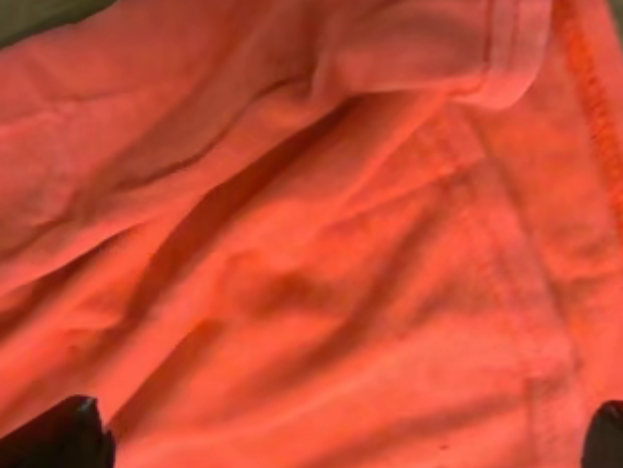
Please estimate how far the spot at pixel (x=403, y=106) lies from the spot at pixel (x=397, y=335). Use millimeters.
I get 69 millimeters.
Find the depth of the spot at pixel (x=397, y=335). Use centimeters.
The spot at pixel (x=397, y=335) sits about 19.7 centimeters away.
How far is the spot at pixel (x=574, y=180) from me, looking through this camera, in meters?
The depth is 0.172 meters.
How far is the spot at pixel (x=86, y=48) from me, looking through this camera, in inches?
About 8.0 inches.
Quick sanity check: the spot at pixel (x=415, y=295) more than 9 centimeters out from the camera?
Yes
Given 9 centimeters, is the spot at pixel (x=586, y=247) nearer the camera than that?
No
